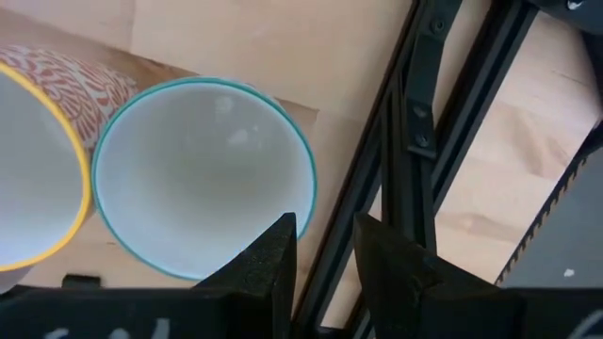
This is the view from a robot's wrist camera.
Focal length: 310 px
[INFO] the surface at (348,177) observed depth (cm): 23
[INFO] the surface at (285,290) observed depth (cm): 7
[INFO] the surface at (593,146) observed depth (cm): 25
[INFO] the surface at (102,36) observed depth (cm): 18
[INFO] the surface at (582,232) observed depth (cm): 29
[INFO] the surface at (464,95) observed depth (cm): 20
